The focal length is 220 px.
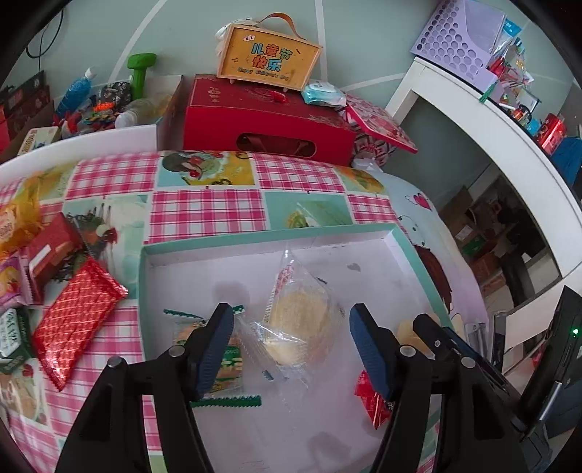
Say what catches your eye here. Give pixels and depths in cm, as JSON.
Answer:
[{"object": "checked tablecloth", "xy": [204, 211], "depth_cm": 22.0}]

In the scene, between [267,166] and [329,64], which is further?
[329,64]

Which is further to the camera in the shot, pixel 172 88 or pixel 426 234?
pixel 172 88

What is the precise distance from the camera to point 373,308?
222mm

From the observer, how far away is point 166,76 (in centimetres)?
35.5

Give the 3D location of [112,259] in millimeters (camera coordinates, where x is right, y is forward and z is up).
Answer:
(-168, 162, -9)

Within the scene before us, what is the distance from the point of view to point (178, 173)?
0.744 ft

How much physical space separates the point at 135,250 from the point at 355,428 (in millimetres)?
261

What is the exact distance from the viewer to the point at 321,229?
22.7 cm

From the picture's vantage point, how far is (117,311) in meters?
0.143

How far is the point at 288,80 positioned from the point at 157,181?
0.387 m

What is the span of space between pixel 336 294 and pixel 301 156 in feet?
0.945

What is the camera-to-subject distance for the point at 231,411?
13.3 centimetres

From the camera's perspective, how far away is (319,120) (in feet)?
1.225

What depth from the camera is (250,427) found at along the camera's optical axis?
129 mm

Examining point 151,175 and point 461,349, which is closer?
point 461,349

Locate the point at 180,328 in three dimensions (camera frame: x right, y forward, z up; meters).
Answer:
(-0.080, 0.141, -0.056)

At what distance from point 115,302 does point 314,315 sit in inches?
6.36
